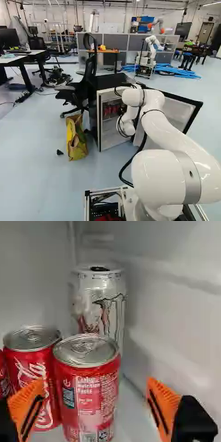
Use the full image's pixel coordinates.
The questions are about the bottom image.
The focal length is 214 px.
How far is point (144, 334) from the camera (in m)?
0.244
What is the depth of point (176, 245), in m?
0.178
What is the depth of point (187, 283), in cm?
17.6
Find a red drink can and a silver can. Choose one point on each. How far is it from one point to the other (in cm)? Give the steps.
Red drink can: at (87, 395), depth: about 17.6 cm
Silver can: at (100, 306), depth: about 21.7 cm
Gap across the image: about 8.2 cm
Depth gap = 21.7 - 17.6 = 4.1 cm
Straight-line distance = sqrt(gap across the image^2 + depth gap^2) = sqrt(8.2^2 + 4.1^2) = 9.2 cm
